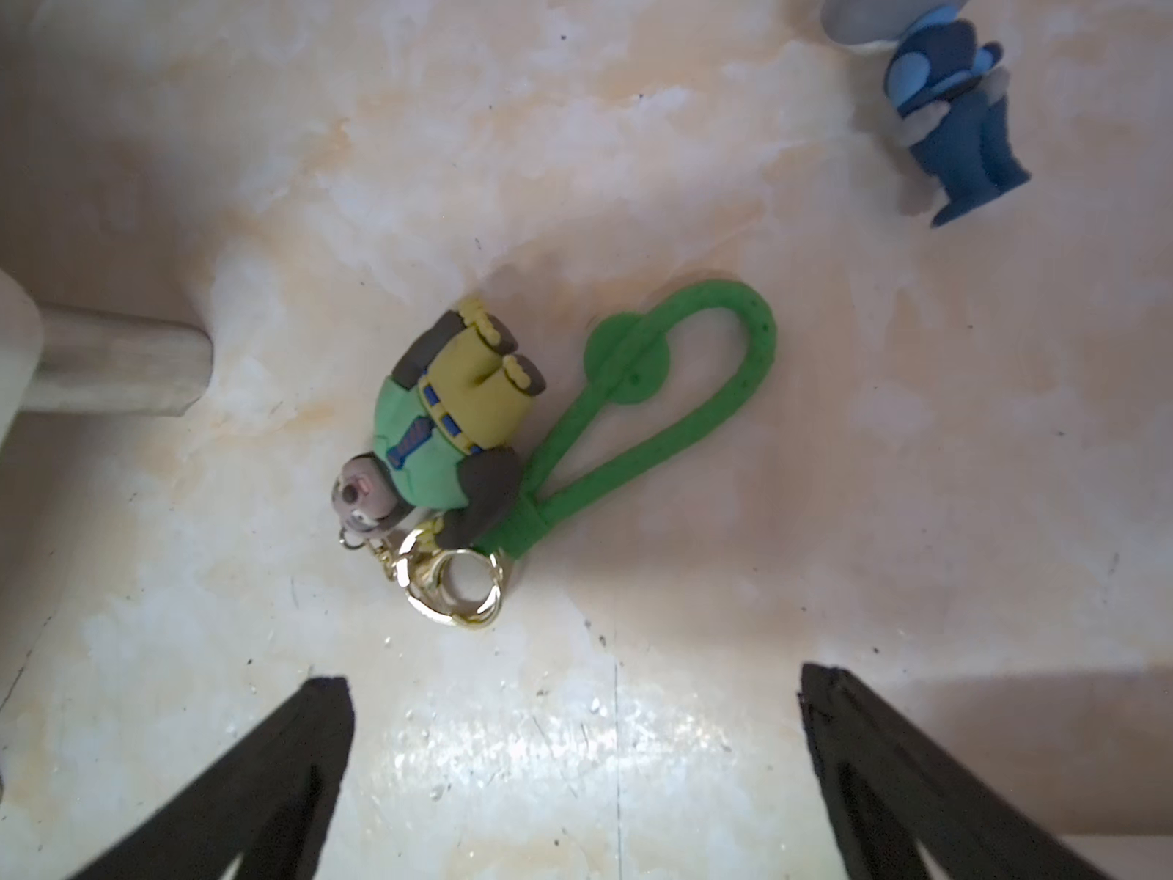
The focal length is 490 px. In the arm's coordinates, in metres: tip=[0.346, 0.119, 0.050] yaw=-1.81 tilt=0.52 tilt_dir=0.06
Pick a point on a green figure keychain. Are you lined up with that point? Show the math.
Green figure keychain: at (443, 433)
Where the gripper would land: (600, 637)
Offset right in the image ~ -0.036 m
Offset up in the image ~ 0.051 m
Image right, in the arm's axes = (cos(yaw), sin(yaw)) = (cos(-1.81), sin(-1.81)) = (-0.237, -0.972)
Image up, in the arm's axes = (-sin(yaw), cos(yaw)) = (0.972, -0.237)
Move = offset right * image right + offset up * image up = -0.036 * (-0.237, -0.972) + 0.051 * (0.972, -0.237) = (0.058, 0.023) m
Target = tip + move = (0.346, 0.119) + (0.058, 0.023) = (0.404, 0.142) m
Distance to move = sqrt(0.058**2 + 0.023**2) = 0.062 m
Lined up (within 0.02 m)? 0.062 >= 0.02, so no
